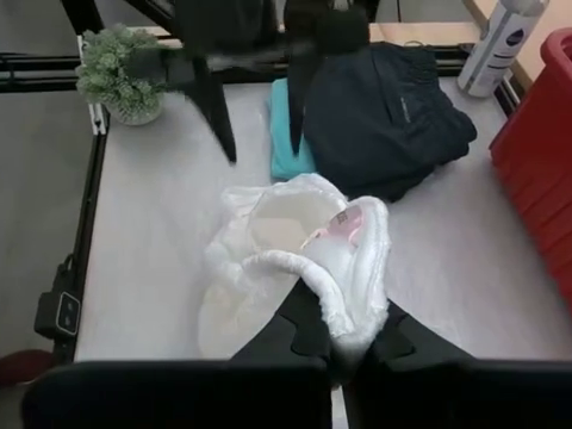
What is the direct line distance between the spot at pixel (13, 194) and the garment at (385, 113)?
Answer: 1.546 m.
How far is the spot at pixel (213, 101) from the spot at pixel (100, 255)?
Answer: 0.323 m.
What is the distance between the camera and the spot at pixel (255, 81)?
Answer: 0.721 m.
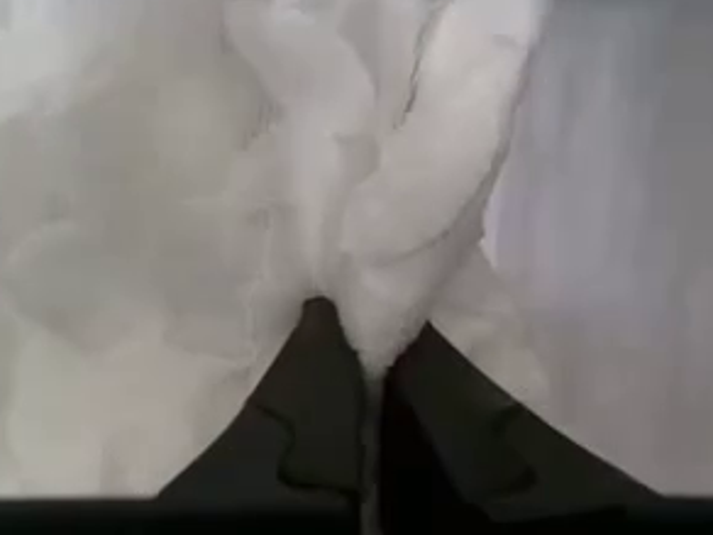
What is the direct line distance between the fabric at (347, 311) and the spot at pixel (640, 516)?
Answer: 0.062 m.
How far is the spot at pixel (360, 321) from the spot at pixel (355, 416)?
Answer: 0.025 m.
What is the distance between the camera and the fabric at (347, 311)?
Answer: 0.101 m.
